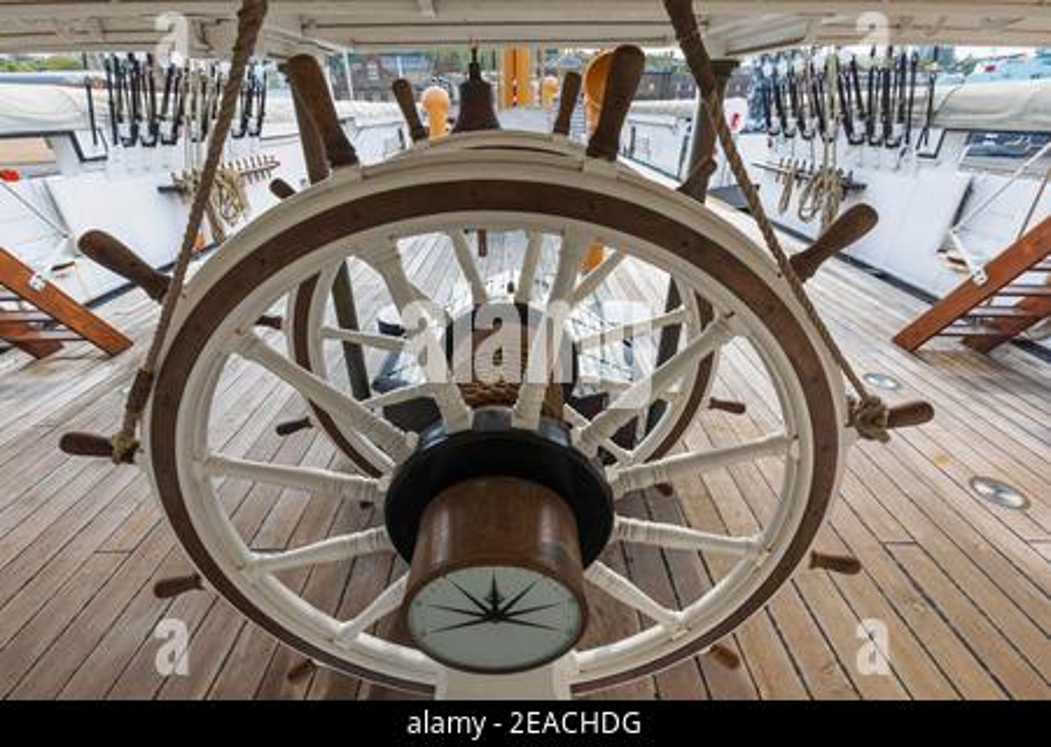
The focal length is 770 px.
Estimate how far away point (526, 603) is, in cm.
147.5
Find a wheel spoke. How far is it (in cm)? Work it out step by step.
Location: (550, 332)
Endpoints: (521, 426), (578, 232)
Size in the image = sqrt((578 - 521)^2 + (426 - 232)^2) = 202 px
Physical size: about 39.9 cm
Distance from the camera = focal length * physical size / size in the image = 770 * 39.9 / 202 = 152.1 cm
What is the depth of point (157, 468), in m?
1.479
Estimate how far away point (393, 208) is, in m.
1.290
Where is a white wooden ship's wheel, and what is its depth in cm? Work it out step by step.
Location: (498, 412)
Endpoints: (71, 440), (905, 419)
Size in the image = sqrt((905 - 71)^2 + (440 - 419)^2) = 834 px
Physical size: about 168.4 cm
Distance from the camera = focal length * physical size / size in the image = 770 * 168.4 / 834 = 155.5 cm
